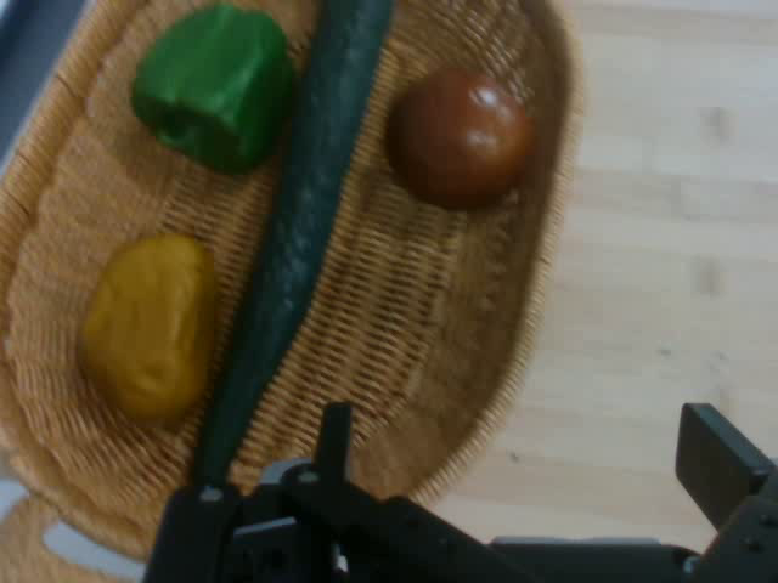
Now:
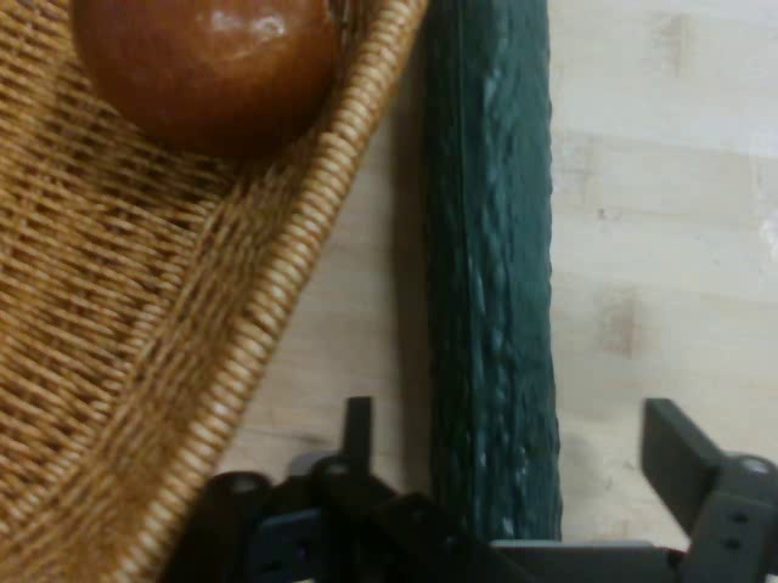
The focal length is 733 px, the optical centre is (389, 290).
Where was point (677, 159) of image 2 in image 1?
[726, 184]
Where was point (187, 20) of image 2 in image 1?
[466, 131]
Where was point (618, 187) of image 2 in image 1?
[694, 202]
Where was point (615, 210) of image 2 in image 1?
[694, 215]
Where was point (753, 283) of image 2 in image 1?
out of view
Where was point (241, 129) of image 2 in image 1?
[487, 184]
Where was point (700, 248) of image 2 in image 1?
[750, 231]
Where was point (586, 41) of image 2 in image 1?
[660, 126]
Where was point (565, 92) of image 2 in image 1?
[653, 154]
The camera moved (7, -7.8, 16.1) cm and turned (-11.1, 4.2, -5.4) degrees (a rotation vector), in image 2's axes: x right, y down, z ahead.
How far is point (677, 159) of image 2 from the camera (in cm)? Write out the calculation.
In image 1: (726, 184)
Lens distortion: small
Corrected for the turn = (726, 184) rotated by (11.1, -4.2, 5.4) degrees = (691, 70)
Parallax in y = 70 - 159 = -89 px
Pixels from centre = 70 - 290 = -220 px
Depth = (focal length * move down - pixels from centre * move ahead) / parallax = (733 * (-7.8) - (-220) * 16.1) / (-89) = (-5717.4 - (-3542)) / (-89) = -2175.4 / (-89) = 24.4 cm
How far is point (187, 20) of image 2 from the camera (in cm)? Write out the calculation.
In image 1: (466, 131)
Lens distortion: small
Corrected for the turn = (466, 131) rotated by (11.1, -4.2, 5.4) degrees = (437, -19)
Parallax in x = 437 - 187 = 250 px
Pixels from centre = 437 - 389 = 48 px
Depth = (focal length * move right - pixels from centre * move ahead) / parallax = (733 * 7 - 48 * 16.1) / 250 = (5131 - 772.8) / 250 = 4358.2 / 250 = 17.4 cm
